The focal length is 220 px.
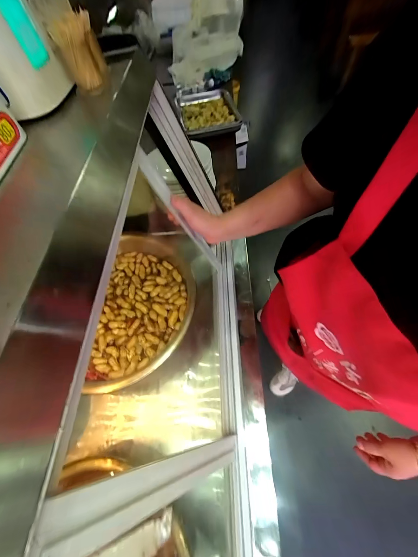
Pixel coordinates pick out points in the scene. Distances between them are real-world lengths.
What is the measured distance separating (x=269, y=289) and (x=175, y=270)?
35.90 inches

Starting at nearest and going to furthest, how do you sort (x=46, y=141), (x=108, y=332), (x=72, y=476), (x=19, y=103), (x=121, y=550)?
1. (x=121, y=550)
2. (x=19, y=103)
3. (x=46, y=141)
4. (x=72, y=476)
5. (x=108, y=332)

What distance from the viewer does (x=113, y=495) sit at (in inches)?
7.63

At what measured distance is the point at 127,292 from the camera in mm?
608

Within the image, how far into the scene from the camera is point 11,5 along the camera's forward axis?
23.3cm

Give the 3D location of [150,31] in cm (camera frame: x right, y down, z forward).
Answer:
(-37.6, -159.9, 143.2)

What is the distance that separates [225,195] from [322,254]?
60.8cm

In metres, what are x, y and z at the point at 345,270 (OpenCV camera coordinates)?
(0.147, -0.008, 0.239)

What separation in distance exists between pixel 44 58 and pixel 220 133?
2.609 feet

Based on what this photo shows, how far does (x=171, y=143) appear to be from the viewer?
518 millimetres

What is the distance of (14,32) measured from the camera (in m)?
0.238

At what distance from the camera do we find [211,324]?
69.6cm

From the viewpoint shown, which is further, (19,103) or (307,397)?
(307,397)

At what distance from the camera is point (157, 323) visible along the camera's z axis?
55.9cm

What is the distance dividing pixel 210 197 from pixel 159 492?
64.0cm

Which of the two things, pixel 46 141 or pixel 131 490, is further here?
pixel 46 141

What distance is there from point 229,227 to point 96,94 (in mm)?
284

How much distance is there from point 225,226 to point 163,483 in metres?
0.390

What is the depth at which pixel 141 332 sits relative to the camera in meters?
0.550

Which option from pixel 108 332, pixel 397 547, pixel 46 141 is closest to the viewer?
pixel 46 141

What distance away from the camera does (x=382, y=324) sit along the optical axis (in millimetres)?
216

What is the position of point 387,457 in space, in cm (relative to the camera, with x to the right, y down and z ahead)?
(33.7, 33.7, 41.7)

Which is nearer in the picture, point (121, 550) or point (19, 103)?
point (121, 550)
